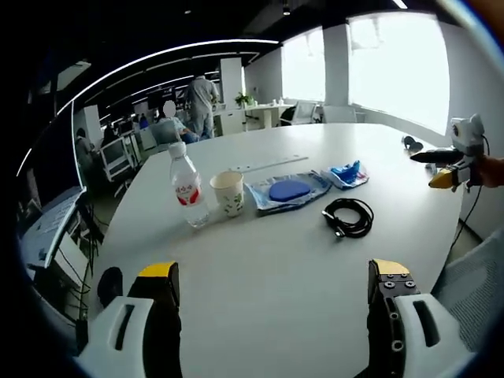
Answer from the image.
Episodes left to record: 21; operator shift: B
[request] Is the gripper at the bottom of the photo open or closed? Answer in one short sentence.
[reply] The gripper is open.
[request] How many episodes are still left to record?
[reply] 21 episodes
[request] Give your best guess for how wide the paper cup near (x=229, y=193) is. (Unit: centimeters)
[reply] 5.6
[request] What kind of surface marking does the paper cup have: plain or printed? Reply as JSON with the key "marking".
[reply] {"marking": "printed"}
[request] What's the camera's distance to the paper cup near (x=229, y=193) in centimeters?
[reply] 31.2
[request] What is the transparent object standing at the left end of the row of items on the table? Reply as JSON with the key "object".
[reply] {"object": "plastic bottle"}
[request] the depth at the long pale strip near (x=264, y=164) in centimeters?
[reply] 58.0
